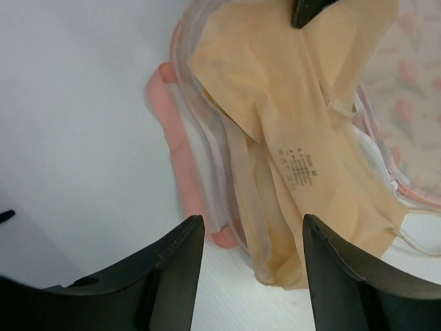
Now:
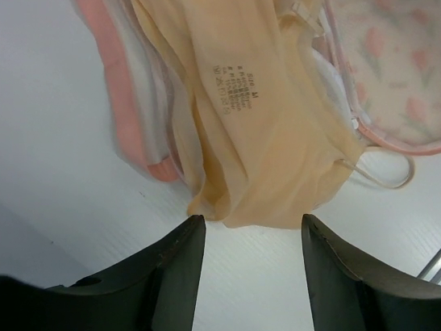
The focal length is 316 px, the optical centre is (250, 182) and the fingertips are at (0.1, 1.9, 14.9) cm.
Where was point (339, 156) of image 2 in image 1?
[386, 224]
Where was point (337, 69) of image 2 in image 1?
[373, 138]
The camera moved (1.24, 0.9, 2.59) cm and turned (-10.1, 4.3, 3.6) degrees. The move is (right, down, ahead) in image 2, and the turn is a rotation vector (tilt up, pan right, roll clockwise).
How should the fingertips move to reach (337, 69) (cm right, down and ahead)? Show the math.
Match in image 1: (373, 138)
Lens distortion: small
With the camera's turn undone = (373, 138) rotated by (10.1, -4.3, -3.6) degrees = (346, 74)
Shift in x = 346 - 337 = 9 px, too small to triangulate
Estimated depth ≈ 29.8 cm
Right of the camera = (x - centre x) * depth / focal length = (337 - 250) * 29.8 / 316 = 8.2 cm
Down from the camera = (y - centre y) * depth / focal length = (69 - 182) * 29.8 / 316 = -10.7 cm
Offset = (right, down, depth) - fingertips = (8.2, -10.7, 29.8) - (0.1, 1.9, 14.9) = (8.1, -12.6, 14.9) cm
Between the fingers? no
